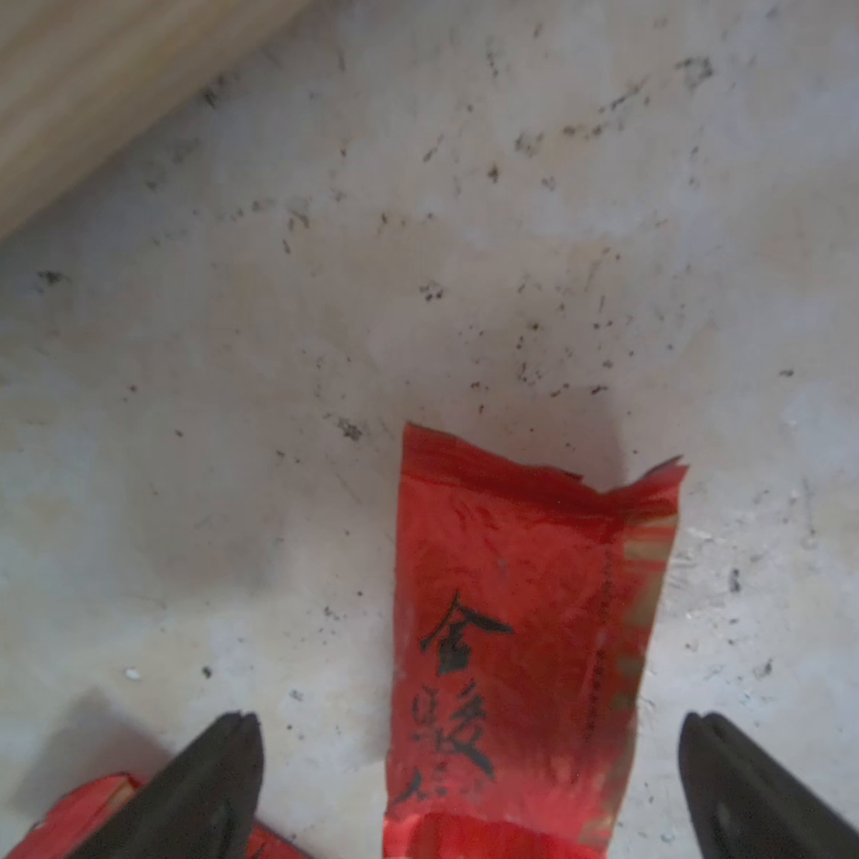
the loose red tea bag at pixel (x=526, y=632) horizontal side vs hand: right
